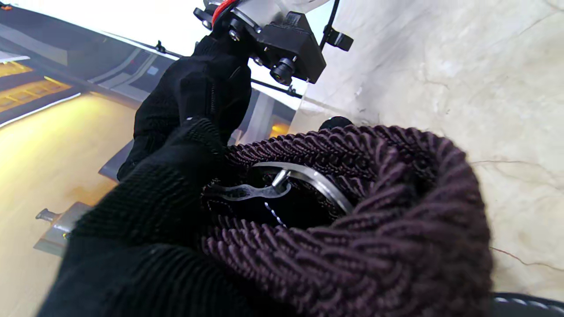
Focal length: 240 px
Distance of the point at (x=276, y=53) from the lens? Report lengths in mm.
174 mm, roughly.
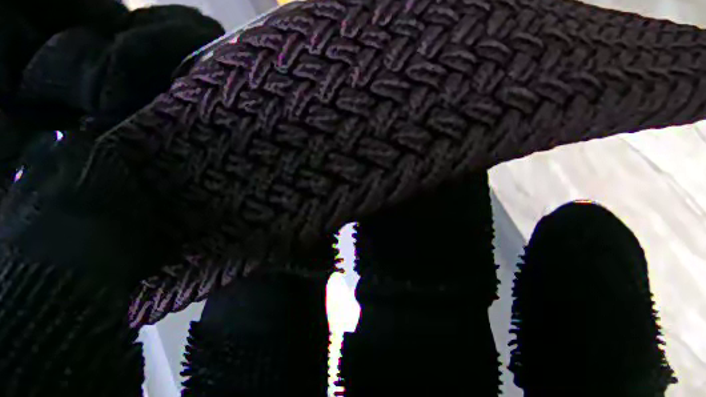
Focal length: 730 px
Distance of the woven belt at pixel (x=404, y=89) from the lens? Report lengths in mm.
99 mm, roughly.
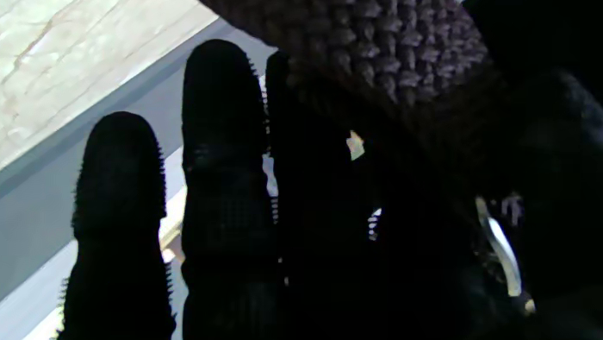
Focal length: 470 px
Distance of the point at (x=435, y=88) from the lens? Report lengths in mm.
85 mm, roughly.
